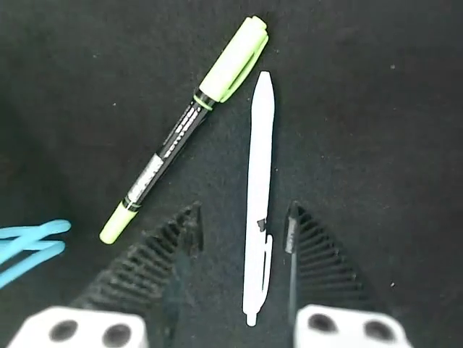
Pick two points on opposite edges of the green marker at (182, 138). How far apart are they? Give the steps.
Physical size ≈ 14.2 cm
Edges: (110, 244), (263, 21)
Apparent size = sqrt((263 - 110)^2 + (244 - 21)^2) = 270 px
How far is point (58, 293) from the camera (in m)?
0.206
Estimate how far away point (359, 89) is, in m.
0.160
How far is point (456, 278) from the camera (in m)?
0.189
